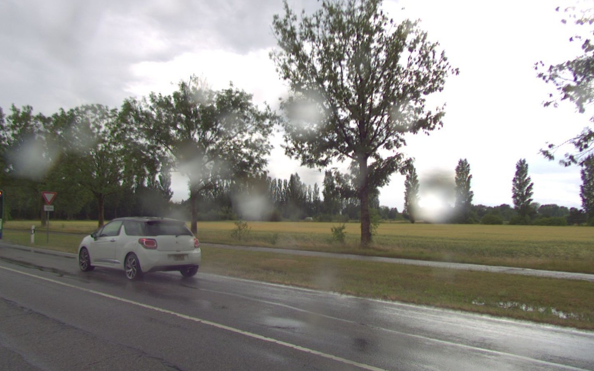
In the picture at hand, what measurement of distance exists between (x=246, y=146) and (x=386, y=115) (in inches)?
493

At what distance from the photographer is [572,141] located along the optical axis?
529 inches

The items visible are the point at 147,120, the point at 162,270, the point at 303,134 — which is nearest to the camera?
the point at 162,270

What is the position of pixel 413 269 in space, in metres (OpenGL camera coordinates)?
(3.50, -2.45, -12.43)

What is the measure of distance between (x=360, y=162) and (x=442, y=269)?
28.2 feet

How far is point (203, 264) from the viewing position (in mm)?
8566

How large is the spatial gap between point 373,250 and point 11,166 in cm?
4398

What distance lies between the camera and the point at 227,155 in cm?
2869

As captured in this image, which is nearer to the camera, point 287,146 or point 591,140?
point 591,140

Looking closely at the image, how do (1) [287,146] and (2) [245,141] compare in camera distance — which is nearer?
(1) [287,146]

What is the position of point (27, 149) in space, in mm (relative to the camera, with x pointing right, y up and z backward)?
(-27651, 3586, -42021)

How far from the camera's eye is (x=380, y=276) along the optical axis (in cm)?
1125

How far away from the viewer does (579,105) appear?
11860 millimetres

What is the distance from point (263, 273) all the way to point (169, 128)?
16.5 meters

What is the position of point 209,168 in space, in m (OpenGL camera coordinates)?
(-7.33, 1.34, -34.35)

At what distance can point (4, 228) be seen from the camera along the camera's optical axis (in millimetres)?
19032

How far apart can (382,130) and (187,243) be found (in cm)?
1253

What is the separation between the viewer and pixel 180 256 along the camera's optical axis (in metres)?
8.30

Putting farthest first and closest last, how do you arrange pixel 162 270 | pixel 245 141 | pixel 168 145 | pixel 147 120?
pixel 245 141, pixel 147 120, pixel 168 145, pixel 162 270

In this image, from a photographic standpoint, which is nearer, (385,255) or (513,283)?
(513,283)

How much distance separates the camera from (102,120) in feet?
126

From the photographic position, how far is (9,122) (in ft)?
145

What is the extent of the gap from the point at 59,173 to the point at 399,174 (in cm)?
3254
